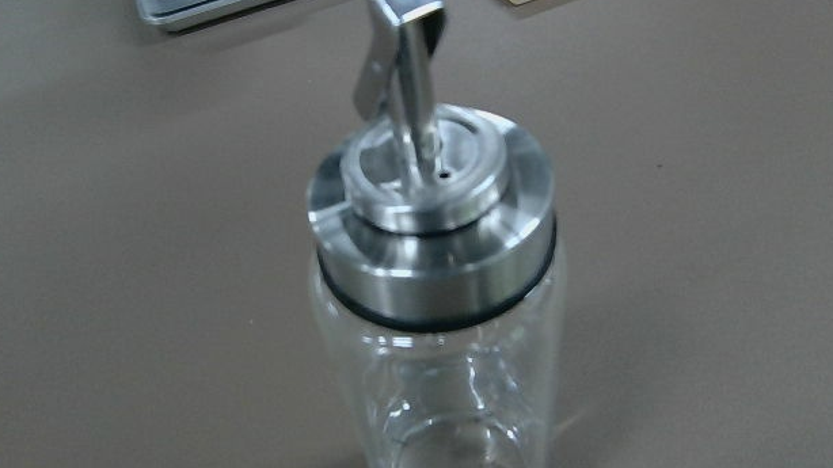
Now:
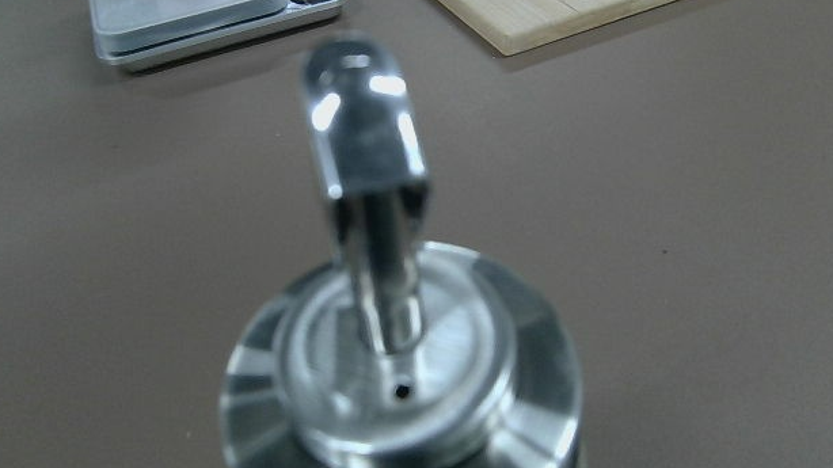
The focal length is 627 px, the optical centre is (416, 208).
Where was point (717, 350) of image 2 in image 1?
[703, 244]
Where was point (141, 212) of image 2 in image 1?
[192, 150]
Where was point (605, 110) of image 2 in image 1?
[608, 49]
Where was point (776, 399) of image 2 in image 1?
[754, 280]
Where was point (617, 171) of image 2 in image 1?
[618, 101]
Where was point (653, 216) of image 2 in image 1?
[650, 137]
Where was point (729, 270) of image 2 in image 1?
[716, 180]
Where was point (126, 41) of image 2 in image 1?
[167, 2]
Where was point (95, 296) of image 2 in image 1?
[159, 219]
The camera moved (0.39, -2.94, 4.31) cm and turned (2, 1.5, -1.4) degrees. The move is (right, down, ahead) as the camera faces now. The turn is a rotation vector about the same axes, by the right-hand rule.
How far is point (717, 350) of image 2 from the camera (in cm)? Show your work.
Match in image 1: (703, 244)
Lens distortion: small
Corrected for the turn = (703, 244) rotated by (-2, -1.5, 1.4) degrees = (683, 272)
Disparity in y = 272 - 350 = -78 px
Pixels from centre = 272 - 208 = 64 px
Depth = (focal length * move down - pixels from centre * move ahead) / disparity = (627 * (-2.94) - 64 * 4.31) / (-78) = (-1843.38 - 275.84) / (-78) = -2119.22 / (-78) = 27.2 cm
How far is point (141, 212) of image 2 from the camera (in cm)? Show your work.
Match in image 1: (192, 150)
Lens distortion: small
Corrected for the turn = (192, 150) rotated by (-2, -1.5, 1.4) degrees = (175, 166)
Disparity in y = 166 - 212 = -46 px
Pixels from centre = 166 - 208 = -42 px
Depth = (focal length * move down - pixels from centre * move ahead) / disparity = (627 * (-2.94) - (-42) * 4.31) / (-46) = (-1843.38 - (-181.02)) / (-46) = -1662.36 / (-46) = 36.1 cm
